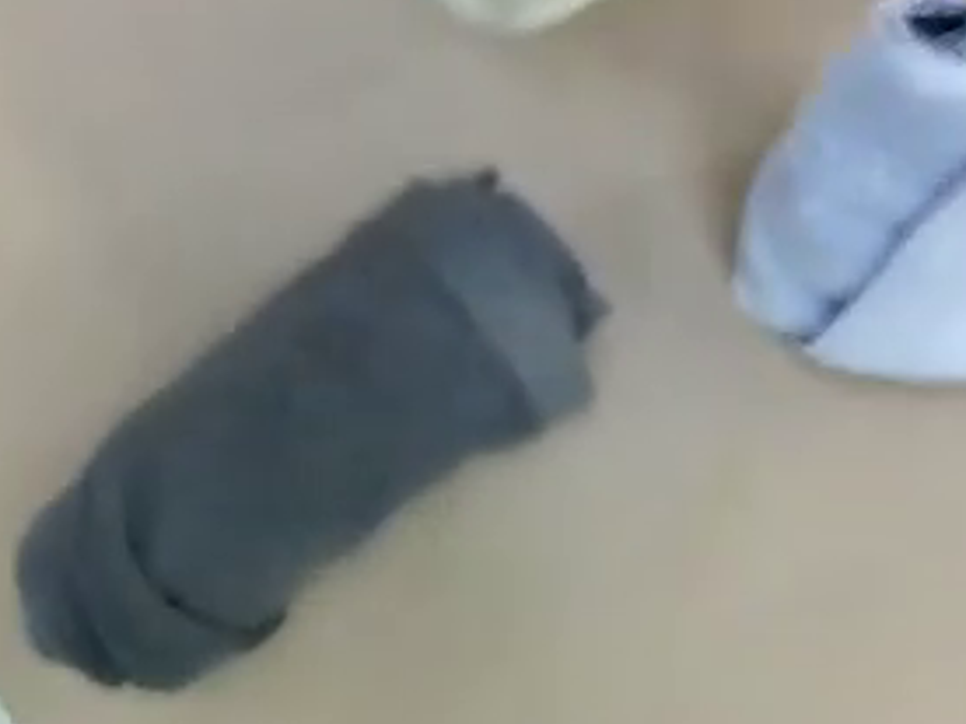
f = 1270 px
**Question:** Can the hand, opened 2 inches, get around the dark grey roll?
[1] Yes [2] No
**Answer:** 2

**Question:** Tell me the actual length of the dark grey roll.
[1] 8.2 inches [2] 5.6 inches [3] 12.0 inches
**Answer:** 1

